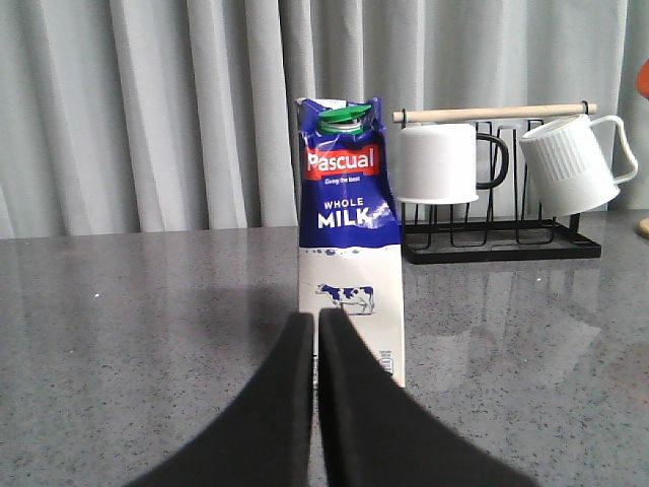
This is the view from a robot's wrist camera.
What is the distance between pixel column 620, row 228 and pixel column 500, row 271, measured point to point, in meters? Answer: 0.262 m
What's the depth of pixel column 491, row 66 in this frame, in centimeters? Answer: 74.3 cm
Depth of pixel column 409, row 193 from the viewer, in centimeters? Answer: 57.2 cm
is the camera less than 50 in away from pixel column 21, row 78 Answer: yes
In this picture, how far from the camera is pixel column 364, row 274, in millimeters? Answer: 319 mm
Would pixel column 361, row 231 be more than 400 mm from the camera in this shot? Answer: no
